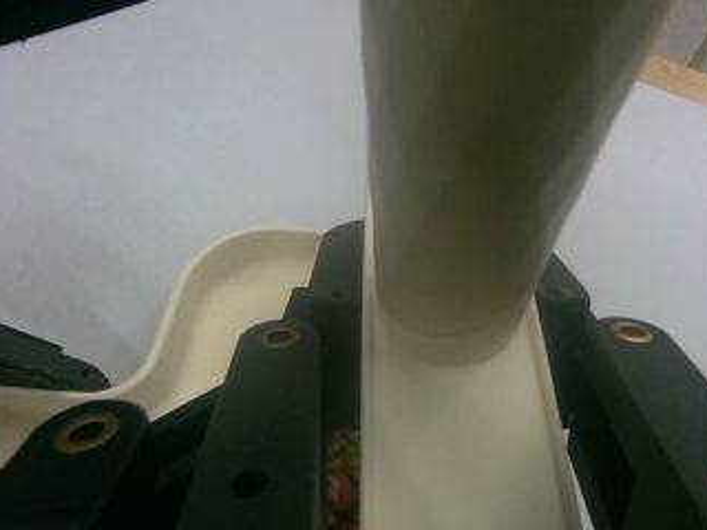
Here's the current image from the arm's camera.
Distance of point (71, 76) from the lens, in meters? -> 0.299 meters
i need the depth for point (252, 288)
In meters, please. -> 0.196 meters
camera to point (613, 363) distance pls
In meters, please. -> 0.064 meters
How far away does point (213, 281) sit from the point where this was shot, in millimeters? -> 191 millimeters
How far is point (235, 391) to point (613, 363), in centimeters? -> 5.1 centimeters
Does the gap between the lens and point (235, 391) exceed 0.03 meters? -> Yes
